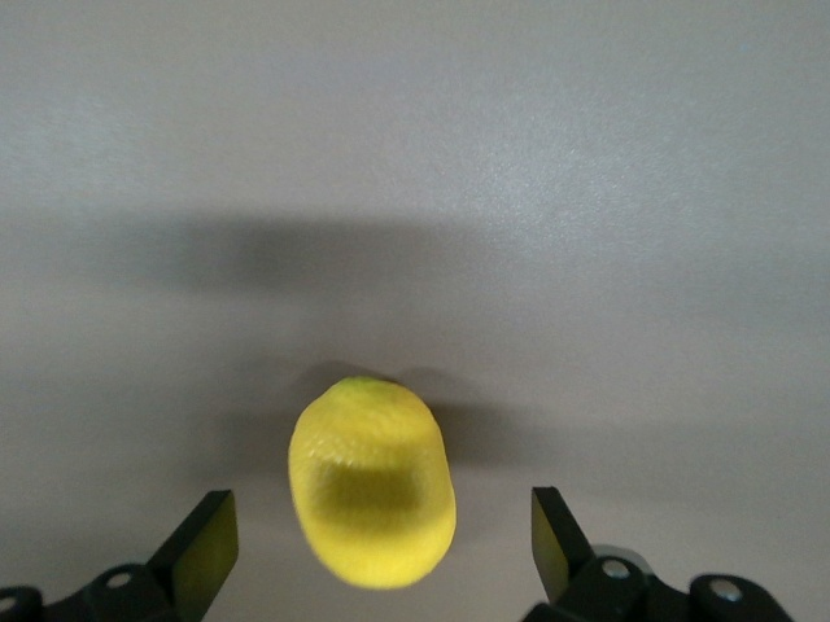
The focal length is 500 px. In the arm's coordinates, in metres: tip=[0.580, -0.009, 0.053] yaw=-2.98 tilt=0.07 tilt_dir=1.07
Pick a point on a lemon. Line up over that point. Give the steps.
Lemon: at (372, 495)
Where the gripper would land: (390, 468)
Offset right in the image ~ -0.007 m
Offset up in the image ~ -0.009 m
Image right, in the arm's axes = (cos(yaw), sin(yaw)) = (cos(-2.98), sin(-2.98)) = (-0.987, -0.161)
Image up, in the arm's axes = (-sin(yaw), cos(yaw)) = (0.161, -0.987)
Move = offset right * image right + offset up * image up = -0.007 * (-0.987, -0.161) + (-0.009) * (0.161, -0.987) = (0.005, 0.010) m
Goal = tip + move = (0.580, -0.009) + (0.005, 0.010) = (0.585, 0.001) m
Distance to move = sqrt(0.005**2 + 0.010**2) = 0.011 m
Lined up before moving (within 0.02 m)? 0.011 < 0.02, so yes
